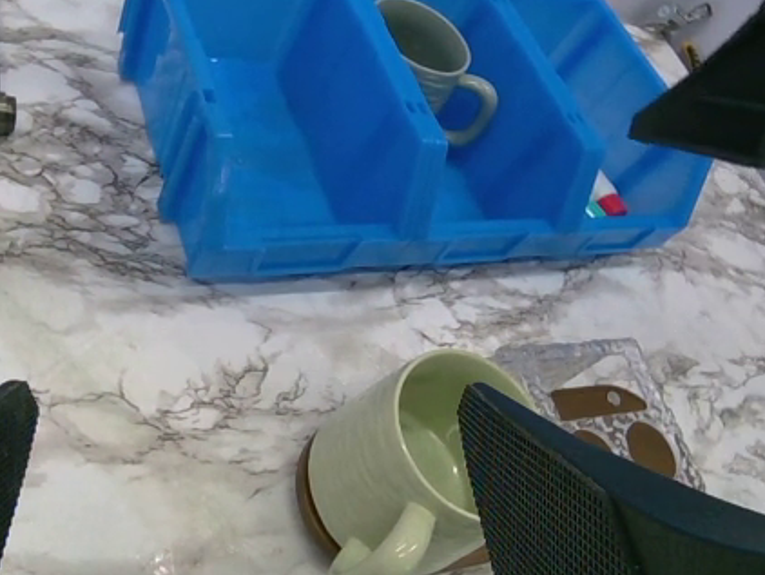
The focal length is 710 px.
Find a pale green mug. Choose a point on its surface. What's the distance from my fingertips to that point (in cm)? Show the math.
Where the fingertips would meet: pixel (245, 398), depth ≈ 14.9 cm
Pale green mug: pixel (390, 490), depth ≈ 33.1 cm
Ahead = object depth − fingertip depth = 33.1 − 14.9 = 18.2 cm
Right of the fingertips ≈ 5.9 cm
Down from the fingertips ≈ 6.6 cm
Straight-line distance = √(ahead² + right² + down²) = √(18.2² + 5.9² + 6.6²) = 20.2 cm
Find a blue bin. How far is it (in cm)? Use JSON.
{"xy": [305, 158], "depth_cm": 56.5}
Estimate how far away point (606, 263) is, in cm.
64.7
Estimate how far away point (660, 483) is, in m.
0.093
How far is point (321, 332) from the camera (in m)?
0.487
